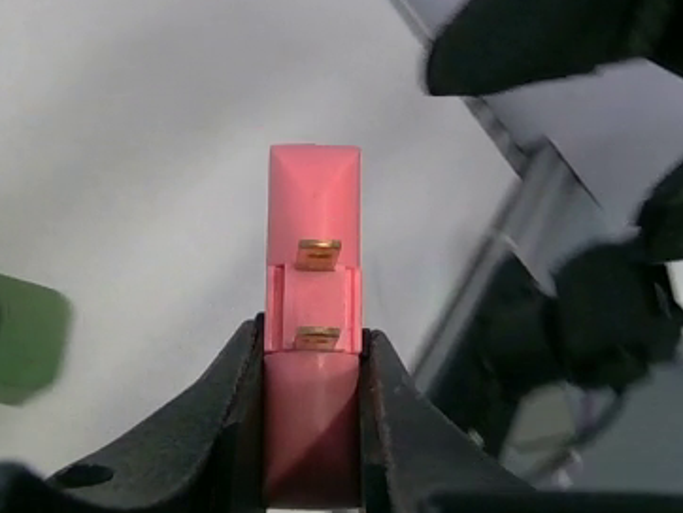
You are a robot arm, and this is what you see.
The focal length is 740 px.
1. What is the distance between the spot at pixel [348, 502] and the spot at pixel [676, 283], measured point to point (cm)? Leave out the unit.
45.0
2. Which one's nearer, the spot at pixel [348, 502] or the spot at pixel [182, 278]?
spot at pixel [348, 502]
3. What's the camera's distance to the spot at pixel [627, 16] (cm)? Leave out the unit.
17.3
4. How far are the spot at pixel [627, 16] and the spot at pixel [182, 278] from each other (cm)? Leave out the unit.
28.4
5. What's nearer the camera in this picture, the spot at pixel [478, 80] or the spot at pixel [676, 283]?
spot at pixel [478, 80]
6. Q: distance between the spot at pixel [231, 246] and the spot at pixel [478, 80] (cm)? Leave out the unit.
29.0
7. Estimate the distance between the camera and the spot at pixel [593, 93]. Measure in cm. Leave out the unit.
69.9
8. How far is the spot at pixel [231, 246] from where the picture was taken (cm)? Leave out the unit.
43.2
